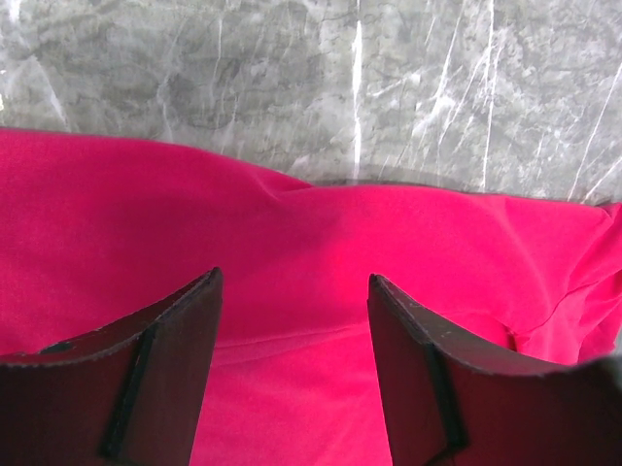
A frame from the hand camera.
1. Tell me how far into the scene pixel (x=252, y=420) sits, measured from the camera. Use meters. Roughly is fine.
That's 0.21 meters.
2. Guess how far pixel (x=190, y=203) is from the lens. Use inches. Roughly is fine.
Maybe 6 inches.
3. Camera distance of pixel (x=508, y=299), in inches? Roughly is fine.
12 inches, roughly.
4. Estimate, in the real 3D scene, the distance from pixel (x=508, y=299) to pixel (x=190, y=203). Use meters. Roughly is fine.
Estimated: 0.26 meters.
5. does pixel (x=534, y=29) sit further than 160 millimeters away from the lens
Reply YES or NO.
YES.
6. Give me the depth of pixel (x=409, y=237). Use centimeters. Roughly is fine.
The camera is 22 centimeters from pixel (x=409, y=237).
